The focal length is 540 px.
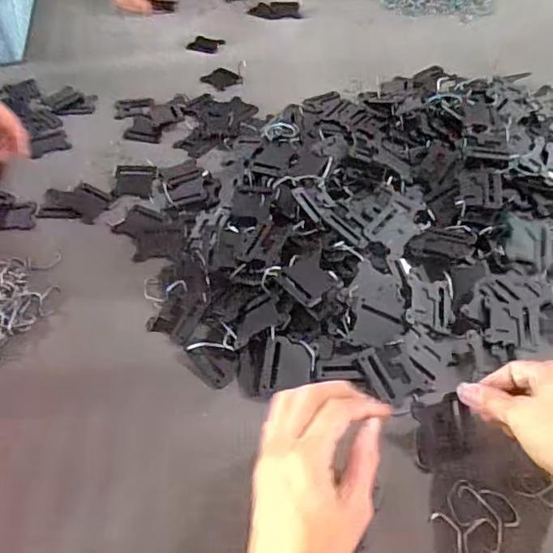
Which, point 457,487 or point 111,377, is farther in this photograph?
point 111,377

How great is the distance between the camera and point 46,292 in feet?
1.695

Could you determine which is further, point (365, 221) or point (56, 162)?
point (56, 162)

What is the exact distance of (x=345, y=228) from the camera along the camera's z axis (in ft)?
1.729

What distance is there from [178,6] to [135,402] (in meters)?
0.798

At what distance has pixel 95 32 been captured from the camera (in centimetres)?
92.6

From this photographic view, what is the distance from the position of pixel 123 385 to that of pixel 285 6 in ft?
2.639

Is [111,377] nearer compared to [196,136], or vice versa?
[111,377]

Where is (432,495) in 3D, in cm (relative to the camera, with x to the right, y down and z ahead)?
(11.0, 15.5, 38.2)

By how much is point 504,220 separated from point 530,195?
0.173 feet

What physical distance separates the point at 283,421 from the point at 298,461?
0.038 meters

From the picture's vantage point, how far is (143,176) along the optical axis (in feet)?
2.072

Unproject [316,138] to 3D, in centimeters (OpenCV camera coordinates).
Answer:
(4.7, -16.0, 62.5)

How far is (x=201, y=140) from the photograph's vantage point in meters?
0.686

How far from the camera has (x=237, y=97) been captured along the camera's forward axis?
74.9 centimetres

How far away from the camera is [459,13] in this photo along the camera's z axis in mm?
945

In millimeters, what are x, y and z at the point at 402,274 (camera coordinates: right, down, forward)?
(116, -2, 495)

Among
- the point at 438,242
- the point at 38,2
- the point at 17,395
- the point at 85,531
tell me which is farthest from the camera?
the point at 38,2

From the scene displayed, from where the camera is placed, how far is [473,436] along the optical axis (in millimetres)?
404

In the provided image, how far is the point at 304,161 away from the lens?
23.46 inches

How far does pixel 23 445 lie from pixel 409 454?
0.292 metres

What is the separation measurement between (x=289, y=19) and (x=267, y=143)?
43.3 centimetres

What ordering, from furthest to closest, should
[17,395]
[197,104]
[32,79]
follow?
[32,79]
[197,104]
[17,395]
